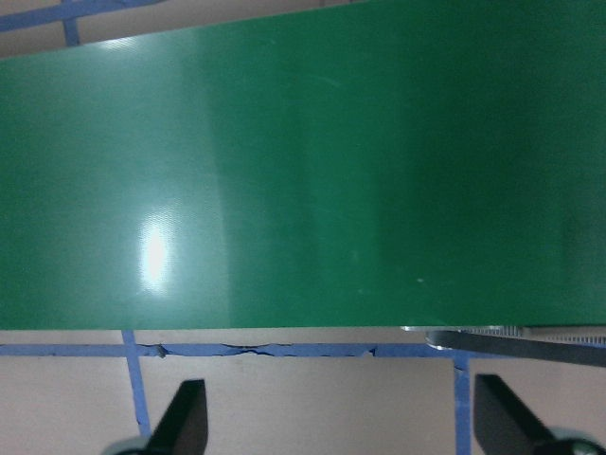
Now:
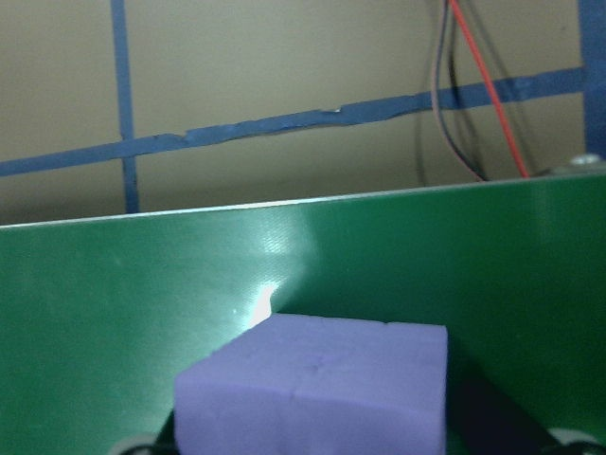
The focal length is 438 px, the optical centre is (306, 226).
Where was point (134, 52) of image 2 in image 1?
out of view
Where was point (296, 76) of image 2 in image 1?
out of view
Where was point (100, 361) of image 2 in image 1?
[79, 173]
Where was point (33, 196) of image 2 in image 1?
out of view
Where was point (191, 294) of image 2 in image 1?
[156, 107]
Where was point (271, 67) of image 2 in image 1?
out of view
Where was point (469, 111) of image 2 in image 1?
out of view
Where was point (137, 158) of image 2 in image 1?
[81, 22]
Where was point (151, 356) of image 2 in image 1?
[124, 163]
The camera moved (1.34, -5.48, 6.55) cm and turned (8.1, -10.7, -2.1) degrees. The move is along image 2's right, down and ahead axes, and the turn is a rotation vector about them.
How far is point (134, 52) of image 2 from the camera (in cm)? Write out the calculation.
Same point in image 1: out of view, so can't triangulate
Depth ≈ 25.5 cm
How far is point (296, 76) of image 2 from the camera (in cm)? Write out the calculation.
Same point in image 1: out of view, so can't triangulate
Depth ≈ 22.0 cm
